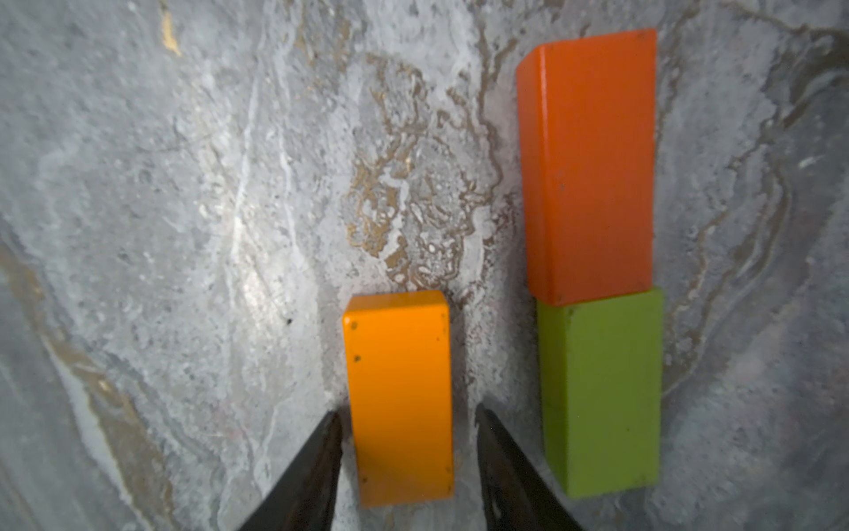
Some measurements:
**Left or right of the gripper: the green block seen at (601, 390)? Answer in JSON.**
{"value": "right"}

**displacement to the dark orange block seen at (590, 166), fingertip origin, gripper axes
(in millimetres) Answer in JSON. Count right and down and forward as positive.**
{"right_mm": 44, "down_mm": -74, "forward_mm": 13}

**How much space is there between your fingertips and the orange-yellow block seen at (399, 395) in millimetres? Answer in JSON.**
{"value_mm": 22}

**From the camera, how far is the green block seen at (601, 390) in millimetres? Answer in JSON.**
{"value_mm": 85}

